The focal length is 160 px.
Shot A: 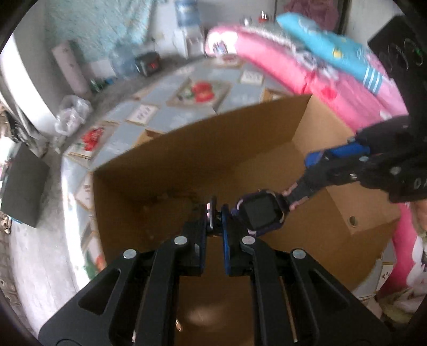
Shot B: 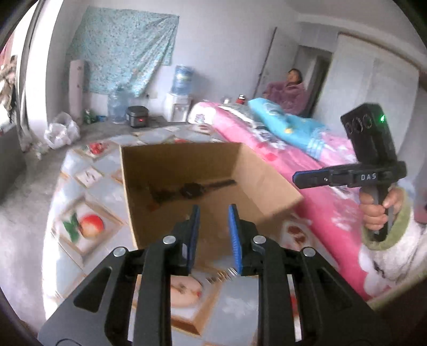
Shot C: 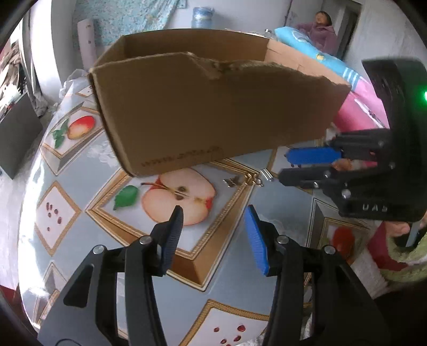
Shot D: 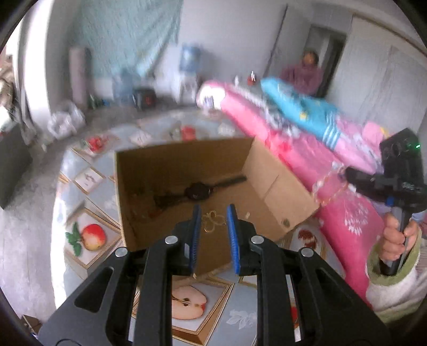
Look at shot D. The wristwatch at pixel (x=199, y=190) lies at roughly 35.0 centimeters from the camera.
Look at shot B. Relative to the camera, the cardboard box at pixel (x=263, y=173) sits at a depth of 37.9 centimeters.
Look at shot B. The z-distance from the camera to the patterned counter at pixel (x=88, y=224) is 23.4 centimeters.
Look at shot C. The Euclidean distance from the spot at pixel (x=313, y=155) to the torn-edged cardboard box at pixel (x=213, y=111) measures 11.3 centimeters.
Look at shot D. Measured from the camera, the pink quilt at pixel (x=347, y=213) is 36.8 centimeters away.
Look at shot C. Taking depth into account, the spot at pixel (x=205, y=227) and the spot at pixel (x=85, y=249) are 11.8 centimeters apart.
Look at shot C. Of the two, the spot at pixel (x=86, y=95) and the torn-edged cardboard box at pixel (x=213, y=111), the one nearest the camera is the torn-edged cardboard box at pixel (x=213, y=111).
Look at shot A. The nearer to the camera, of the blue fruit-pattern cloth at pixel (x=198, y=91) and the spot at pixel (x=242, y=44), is the blue fruit-pattern cloth at pixel (x=198, y=91).
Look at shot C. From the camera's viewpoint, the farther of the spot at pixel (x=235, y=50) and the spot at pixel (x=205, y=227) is the spot at pixel (x=235, y=50).
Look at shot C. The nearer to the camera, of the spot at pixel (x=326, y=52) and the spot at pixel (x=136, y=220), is the spot at pixel (x=136, y=220).
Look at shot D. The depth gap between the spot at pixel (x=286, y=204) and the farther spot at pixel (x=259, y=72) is 194.0 centimeters.
